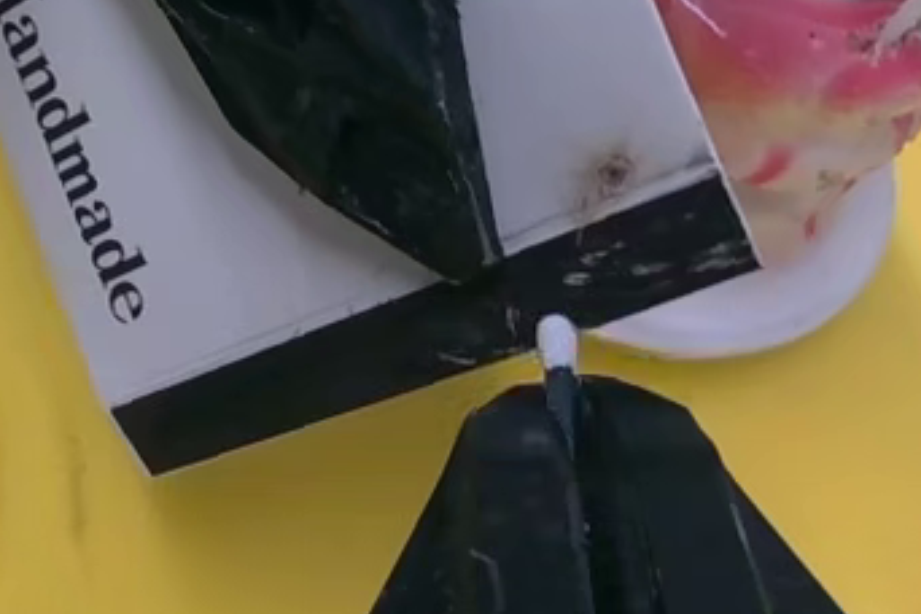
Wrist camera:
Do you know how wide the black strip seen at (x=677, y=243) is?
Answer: 1.0 cm
